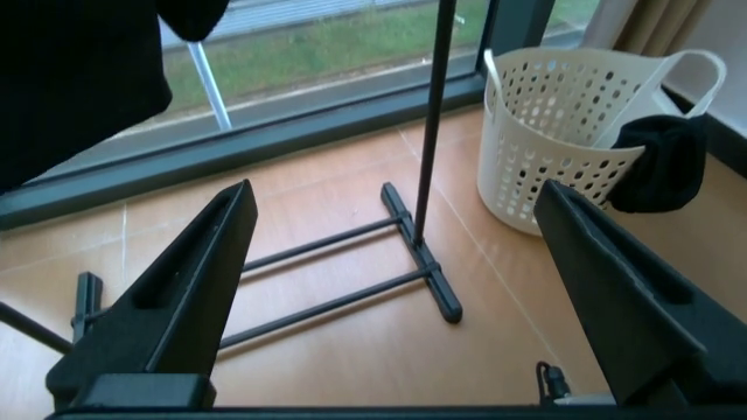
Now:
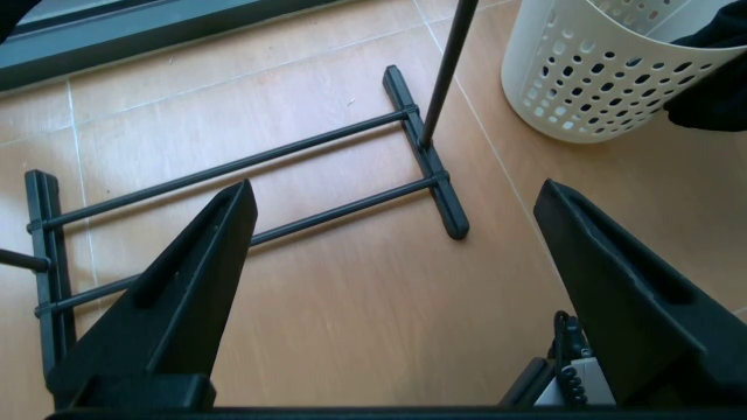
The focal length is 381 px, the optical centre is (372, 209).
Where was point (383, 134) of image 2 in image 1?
[382, 237]
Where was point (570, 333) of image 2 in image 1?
[553, 380]
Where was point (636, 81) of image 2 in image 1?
[575, 177]
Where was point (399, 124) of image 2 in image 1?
[396, 228]
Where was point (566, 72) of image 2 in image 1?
[521, 175]
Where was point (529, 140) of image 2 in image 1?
[507, 236]
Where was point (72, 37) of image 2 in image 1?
[136, 172]
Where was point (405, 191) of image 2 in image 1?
[403, 281]
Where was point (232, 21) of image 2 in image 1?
[260, 156]
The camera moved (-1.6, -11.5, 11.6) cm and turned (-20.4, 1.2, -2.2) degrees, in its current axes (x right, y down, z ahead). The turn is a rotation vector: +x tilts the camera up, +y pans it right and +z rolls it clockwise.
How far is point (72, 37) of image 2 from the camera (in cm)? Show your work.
In image 1: (136, 172)
Lens distortion: small
Corrected for the turn = (136, 172) rotated by (20.4, -1.2, 2.2) degrees = (102, 11)
Parallax in x = 102 - 72 = 30 px
Pixels from centre = 102 - 372 = -270 px
Depth = (focal length × move right - pixels from centre × move ahead) / parallax = (381 × (-1.6) - (-270) × 11.6) / 30 = (-609.6 - (-3132)) / 30 = 2522.4 / 30 = 84.1 cm
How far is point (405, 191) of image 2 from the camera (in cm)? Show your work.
In image 1: (403, 281)
Lens distortion: small
Corrected for the turn = (403, 281) rotated by (20.4, -1.2, 2.2) degrees = (395, 145)
Parallax in y = 145 - 191 = -46 px
Pixels from centre = 145 - 209 = -64 px
Depth = (focal length × move down - pixels from centre × move ahead) / parallax = (381 × (-11.5) - (-64) × 11.6) / (-46) = (-4381.5 - (-742.4)) / (-46) = -3639.1 / (-46) = 79.1 cm
